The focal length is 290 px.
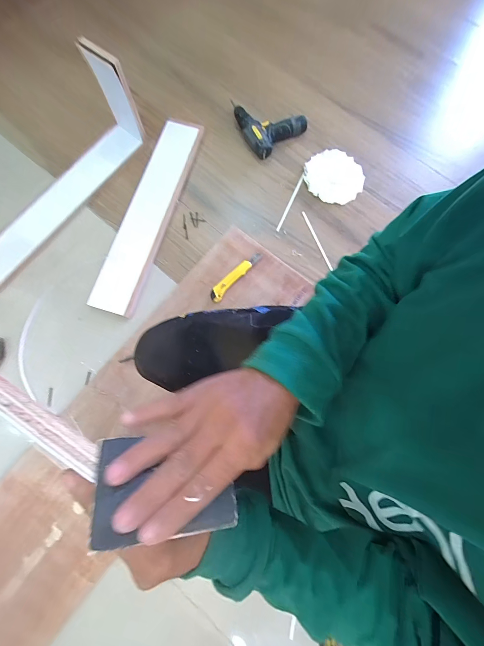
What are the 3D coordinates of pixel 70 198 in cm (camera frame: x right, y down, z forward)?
(-49.2, -35.6, 82.2)

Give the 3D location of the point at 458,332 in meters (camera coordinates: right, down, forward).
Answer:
(0.163, 0.007, 0.216)

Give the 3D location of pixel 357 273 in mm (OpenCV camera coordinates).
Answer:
(127, -55, 317)

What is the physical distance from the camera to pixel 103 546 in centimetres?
18.0

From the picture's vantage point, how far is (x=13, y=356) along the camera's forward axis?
752mm

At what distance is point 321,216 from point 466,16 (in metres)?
1.33

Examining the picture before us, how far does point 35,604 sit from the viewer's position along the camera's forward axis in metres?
0.64

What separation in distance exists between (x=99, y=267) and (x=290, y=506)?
2.462ft

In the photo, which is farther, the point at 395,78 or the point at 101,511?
the point at 395,78

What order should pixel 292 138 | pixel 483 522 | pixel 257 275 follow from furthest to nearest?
pixel 292 138 > pixel 257 275 > pixel 483 522

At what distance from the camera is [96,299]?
0.79 meters

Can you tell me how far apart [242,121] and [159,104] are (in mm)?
278

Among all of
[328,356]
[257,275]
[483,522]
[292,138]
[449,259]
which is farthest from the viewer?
[292,138]

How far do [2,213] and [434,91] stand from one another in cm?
149.3

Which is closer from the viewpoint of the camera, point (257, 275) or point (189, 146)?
point (257, 275)

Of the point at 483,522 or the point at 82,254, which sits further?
the point at 82,254

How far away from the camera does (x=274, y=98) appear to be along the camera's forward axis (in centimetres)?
94.9

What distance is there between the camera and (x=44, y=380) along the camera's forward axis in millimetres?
745

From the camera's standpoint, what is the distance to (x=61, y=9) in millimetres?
983

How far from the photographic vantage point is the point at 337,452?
35.0 centimetres

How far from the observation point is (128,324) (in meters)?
0.79

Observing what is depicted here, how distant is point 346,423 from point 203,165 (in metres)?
0.84

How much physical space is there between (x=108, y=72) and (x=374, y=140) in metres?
0.78
